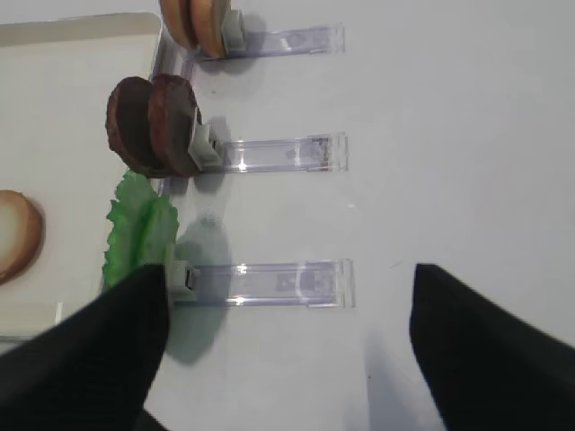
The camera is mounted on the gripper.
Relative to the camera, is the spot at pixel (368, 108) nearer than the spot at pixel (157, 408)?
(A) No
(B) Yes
A
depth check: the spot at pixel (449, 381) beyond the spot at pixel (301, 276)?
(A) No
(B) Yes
A
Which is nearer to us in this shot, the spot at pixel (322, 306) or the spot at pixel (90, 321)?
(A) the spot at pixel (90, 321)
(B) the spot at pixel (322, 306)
A
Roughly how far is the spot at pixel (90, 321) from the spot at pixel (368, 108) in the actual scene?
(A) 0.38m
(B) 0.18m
A
